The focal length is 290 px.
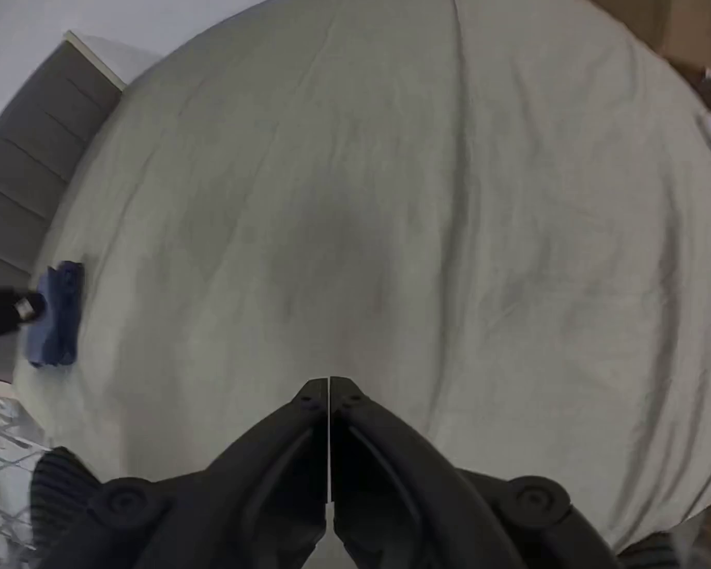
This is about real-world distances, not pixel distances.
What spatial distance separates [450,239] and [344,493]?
0.19 m

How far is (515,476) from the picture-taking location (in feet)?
0.54

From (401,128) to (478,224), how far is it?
5.20 inches

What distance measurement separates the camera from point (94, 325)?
0.32 m

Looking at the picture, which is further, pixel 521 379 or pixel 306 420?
pixel 521 379

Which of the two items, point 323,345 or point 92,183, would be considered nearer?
point 323,345

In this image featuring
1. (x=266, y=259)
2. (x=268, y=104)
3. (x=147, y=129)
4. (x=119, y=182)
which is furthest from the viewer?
(x=147, y=129)

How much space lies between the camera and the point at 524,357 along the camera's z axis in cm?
18.9

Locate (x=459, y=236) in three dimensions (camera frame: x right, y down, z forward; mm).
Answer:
(85, -37, 226)

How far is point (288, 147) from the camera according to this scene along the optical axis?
1.003 feet

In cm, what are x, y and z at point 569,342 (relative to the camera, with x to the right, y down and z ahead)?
(16.1, 4.6, 18.2)

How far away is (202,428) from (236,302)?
12.7 cm

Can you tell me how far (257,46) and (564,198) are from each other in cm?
59.5

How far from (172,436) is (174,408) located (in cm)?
3.0

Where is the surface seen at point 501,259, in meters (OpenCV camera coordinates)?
(0.114, -0.018, 0.213)

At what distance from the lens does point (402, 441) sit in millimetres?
72

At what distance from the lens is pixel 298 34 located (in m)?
0.40

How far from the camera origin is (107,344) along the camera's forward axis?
296 mm

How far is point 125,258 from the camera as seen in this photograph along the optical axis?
335mm

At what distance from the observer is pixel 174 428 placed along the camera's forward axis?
0.24m

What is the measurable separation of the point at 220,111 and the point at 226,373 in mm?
394

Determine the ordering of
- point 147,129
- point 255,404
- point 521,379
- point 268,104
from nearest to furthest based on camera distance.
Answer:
point 521,379 < point 255,404 < point 268,104 < point 147,129

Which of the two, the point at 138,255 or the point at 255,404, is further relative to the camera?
the point at 138,255
